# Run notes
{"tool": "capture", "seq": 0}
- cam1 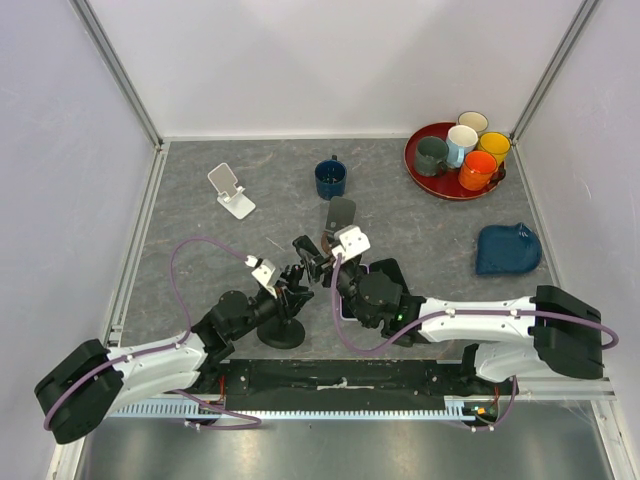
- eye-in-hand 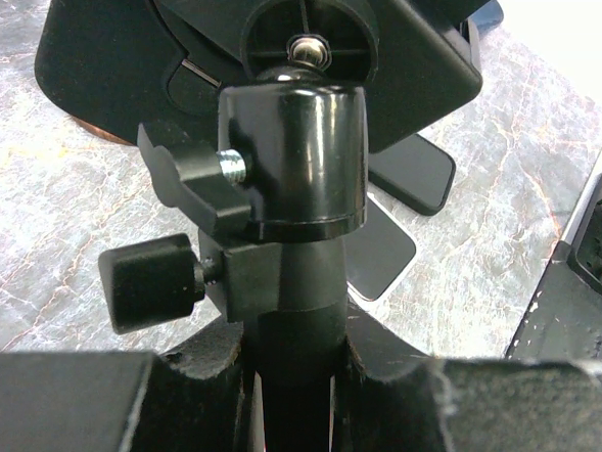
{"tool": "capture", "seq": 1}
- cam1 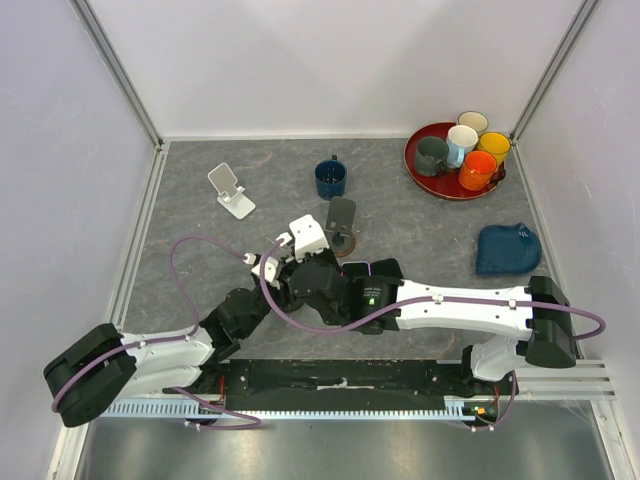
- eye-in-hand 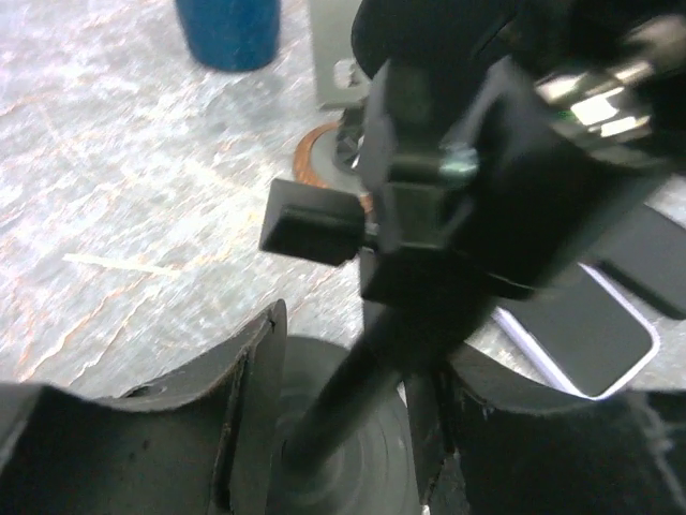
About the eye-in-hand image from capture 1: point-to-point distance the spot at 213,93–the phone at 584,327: 12.8 inches.
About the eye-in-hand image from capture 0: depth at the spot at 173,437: 1.2 inches.
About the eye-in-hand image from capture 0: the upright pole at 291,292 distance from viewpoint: 2.9 inches.
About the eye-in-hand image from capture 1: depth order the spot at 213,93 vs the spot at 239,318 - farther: The spot at 213,93.
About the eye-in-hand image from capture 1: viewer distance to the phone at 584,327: 9.9 inches.
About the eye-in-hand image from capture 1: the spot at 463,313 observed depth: 3.2 inches.
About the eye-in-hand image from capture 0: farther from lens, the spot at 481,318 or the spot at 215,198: The spot at 481,318.
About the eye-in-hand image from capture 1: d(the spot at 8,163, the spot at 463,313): 13.2 inches.
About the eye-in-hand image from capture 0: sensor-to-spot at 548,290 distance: 13.0 inches.
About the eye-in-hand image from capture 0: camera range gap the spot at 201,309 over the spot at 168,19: 5.2 inches.
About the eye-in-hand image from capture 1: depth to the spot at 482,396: 2.8 inches.
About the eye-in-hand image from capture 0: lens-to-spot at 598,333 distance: 12.7 inches.
